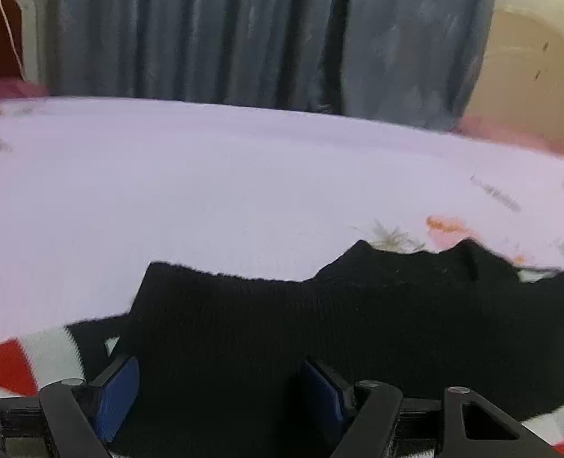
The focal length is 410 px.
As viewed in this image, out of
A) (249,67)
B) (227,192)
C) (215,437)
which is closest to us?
(215,437)

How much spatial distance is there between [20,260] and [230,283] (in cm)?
10.3

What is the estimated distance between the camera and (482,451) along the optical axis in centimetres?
6.5

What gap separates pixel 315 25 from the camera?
126.2cm

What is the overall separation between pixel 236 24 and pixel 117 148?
1150 mm

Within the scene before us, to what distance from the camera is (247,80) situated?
4.428ft

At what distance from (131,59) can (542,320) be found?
133.4 cm

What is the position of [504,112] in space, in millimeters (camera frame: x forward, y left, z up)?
(1632, -1043, 550)

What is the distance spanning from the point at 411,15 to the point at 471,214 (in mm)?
1293

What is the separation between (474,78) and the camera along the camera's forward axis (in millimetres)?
1448

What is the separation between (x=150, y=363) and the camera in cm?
13.0

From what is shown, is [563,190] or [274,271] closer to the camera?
[274,271]

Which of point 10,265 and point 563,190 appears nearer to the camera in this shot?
point 10,265

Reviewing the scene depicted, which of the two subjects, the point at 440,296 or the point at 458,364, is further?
the point at 440,296

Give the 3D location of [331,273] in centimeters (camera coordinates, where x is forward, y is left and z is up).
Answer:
(20.3, -2.5, -2.2)

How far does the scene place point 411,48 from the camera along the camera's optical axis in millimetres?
1357

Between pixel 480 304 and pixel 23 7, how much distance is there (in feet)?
4.778

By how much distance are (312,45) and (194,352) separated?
4.441 feet

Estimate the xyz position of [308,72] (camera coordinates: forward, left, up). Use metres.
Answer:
(1.362, -0.106, 0.549)

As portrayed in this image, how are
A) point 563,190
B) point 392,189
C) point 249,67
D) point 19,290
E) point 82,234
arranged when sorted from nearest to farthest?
point 19,290, point 82,234, point 392,189, point 563,190, point 249,67

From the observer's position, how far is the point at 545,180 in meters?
0.447

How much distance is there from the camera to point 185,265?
0.620ft

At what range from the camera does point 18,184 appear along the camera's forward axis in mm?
214
